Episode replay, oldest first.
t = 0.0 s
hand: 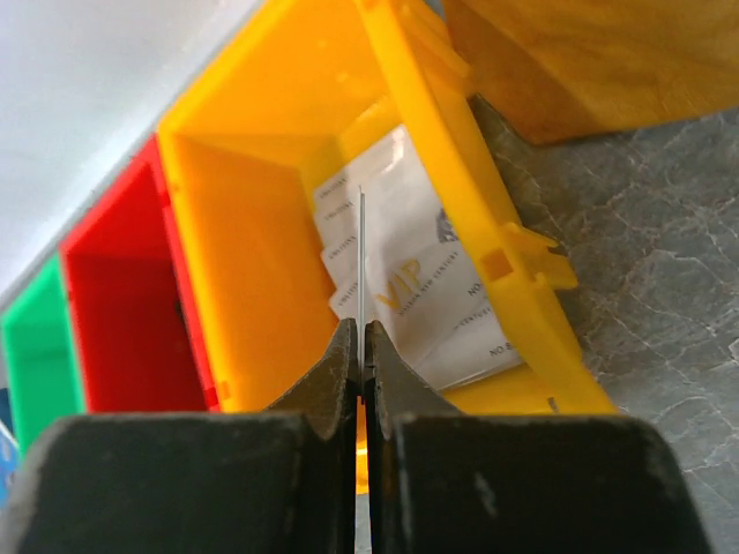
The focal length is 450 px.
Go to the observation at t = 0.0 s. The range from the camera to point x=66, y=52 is 297 mm.
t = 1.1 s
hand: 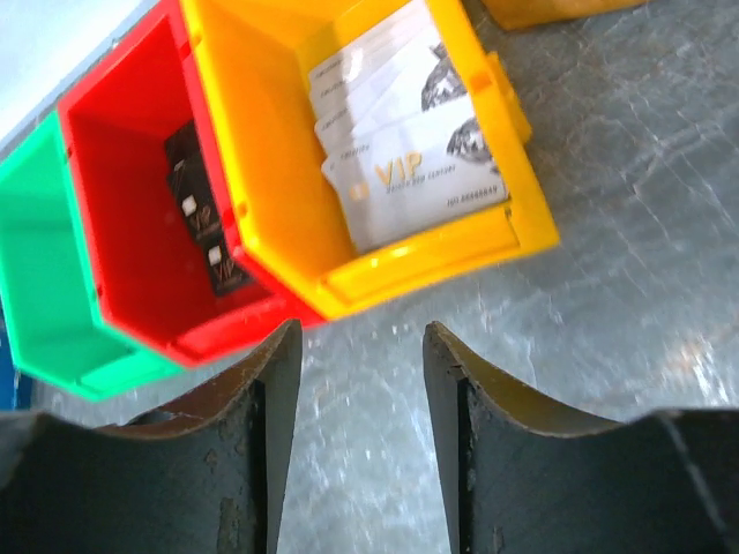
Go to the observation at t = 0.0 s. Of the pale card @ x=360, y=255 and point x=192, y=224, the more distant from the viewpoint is the pale card @ x=360, y=255.
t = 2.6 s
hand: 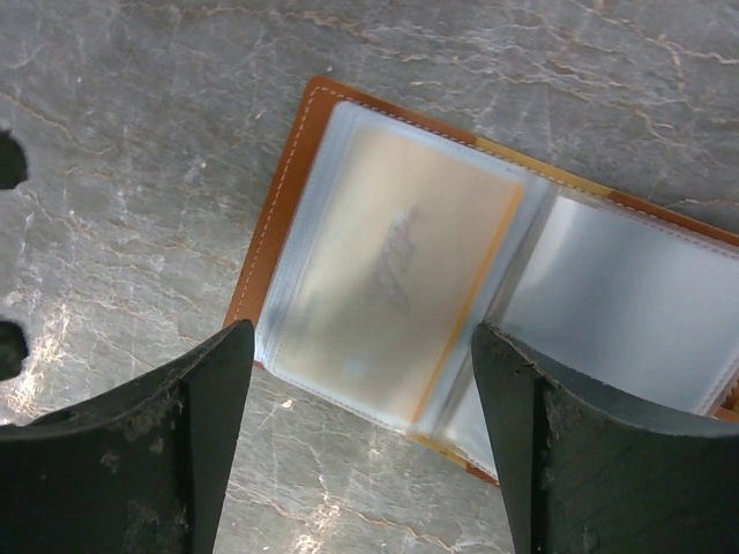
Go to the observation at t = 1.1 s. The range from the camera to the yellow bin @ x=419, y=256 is 202 mm.
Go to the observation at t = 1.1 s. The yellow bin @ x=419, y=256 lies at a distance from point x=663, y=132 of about 116 mm.
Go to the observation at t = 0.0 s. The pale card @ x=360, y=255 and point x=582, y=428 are 189 mm apart.
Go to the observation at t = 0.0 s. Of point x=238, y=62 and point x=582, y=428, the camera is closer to point x=582, y=428.
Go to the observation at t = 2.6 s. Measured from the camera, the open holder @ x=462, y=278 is 140 mm away.
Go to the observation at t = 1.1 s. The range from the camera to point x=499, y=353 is 229 mm.
